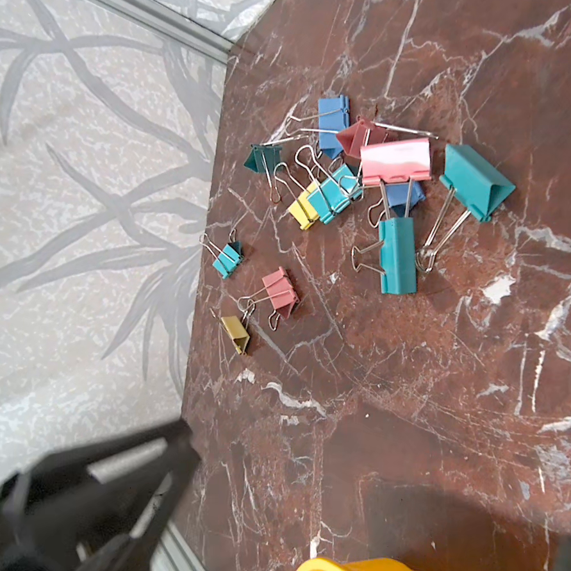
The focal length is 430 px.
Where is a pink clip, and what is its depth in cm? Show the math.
Location: (398, 161)
Opposite edges: (361, 166), (430, 159)
Span in pixels = √((430 - 361)² + (166 - 159)²) = 69 px
True span ≈ 5.0 cm
Distance from the camera = focal length · true span / span in pixels = 430 · 5.0 / 69 = 31.2 cm
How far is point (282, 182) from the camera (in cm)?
50.7
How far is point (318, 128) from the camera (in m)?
0.415
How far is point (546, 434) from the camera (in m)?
0.231
